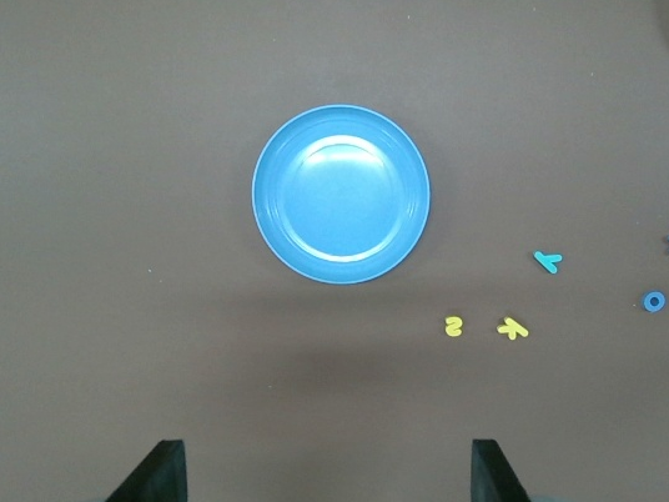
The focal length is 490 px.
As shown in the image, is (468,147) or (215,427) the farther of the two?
(215,427)

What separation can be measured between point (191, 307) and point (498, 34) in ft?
1.555

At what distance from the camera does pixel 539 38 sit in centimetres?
52.6

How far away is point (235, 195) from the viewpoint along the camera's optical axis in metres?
0.573

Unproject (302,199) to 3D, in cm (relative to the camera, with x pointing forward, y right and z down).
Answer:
(55.9, -3.6, -5.9)

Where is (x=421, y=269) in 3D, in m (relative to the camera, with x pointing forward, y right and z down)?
(0.571, 0.103, 0.022)

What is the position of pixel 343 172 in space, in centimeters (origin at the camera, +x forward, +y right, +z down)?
(55.3, 1.1, -8.8)

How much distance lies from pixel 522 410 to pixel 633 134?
1.158 feet

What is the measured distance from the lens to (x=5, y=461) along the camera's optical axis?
0.642m

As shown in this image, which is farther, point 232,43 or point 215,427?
point 215,427

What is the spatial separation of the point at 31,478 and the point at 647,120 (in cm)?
88.3

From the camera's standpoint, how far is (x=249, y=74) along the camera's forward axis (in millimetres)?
553

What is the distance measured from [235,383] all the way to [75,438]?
22.6 cm

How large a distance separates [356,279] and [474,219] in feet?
0.509

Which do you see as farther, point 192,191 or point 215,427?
point 215,427

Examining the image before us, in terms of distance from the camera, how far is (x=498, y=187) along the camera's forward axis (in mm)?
552

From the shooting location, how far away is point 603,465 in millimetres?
591

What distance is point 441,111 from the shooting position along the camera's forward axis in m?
0.544

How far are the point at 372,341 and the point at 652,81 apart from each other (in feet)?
1.425

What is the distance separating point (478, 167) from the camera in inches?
21.67

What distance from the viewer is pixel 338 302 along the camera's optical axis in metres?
0.583
